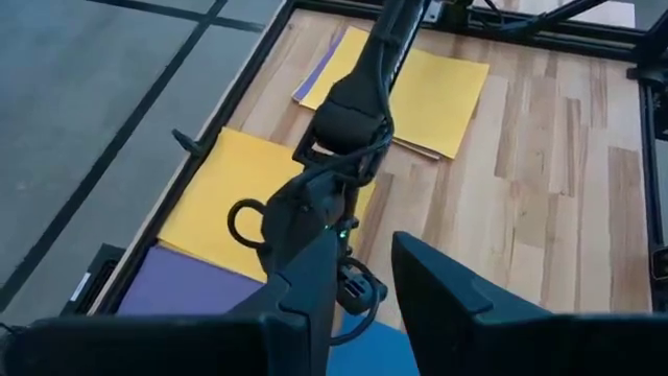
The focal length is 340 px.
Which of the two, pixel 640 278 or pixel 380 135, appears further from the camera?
pixel 640 278

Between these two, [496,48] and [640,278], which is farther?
[496,48]

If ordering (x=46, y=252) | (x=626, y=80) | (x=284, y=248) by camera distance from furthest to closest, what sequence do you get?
1. (x=46, y=252)
2. (x=626, y=80)
3. (x=284, y=248)

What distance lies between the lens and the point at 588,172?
0.561 metres

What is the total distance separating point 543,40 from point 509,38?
65 mm

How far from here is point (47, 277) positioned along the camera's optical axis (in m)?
1.378

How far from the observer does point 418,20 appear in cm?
36.9

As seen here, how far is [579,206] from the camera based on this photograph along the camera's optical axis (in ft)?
1.751

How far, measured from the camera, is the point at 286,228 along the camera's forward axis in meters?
0.316

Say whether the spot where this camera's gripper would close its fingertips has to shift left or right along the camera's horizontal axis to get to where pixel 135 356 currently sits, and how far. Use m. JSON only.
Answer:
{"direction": "left", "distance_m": 0.032}

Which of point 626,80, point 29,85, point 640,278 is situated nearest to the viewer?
point 640,278

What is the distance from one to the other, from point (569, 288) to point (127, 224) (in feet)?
5.249

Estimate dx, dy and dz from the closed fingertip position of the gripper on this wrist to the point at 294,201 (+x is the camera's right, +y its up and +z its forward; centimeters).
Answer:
(-4.8, 1.0, 19.6)

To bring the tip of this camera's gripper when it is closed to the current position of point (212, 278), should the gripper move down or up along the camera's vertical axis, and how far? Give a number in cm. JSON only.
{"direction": "down", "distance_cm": 11.3}

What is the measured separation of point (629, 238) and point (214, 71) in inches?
77.05

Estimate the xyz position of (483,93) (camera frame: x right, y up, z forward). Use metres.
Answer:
(0.286, 0.190, 0.654)

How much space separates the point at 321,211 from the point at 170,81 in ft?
6.320

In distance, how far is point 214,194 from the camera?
1.902ft

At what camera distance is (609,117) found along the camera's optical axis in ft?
2.003

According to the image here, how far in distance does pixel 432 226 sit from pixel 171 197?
43.6 centimetres

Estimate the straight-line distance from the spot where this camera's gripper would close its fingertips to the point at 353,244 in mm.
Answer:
424

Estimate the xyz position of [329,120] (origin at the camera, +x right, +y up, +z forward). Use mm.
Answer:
(-7, 72, 344)

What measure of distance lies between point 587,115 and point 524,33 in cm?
21.9

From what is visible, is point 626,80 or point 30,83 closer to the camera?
point 626,80

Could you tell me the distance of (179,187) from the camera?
582 millimetres

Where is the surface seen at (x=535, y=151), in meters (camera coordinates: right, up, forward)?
(0.348, 0.068, 0.586)

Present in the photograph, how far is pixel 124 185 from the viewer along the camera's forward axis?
1573 mm
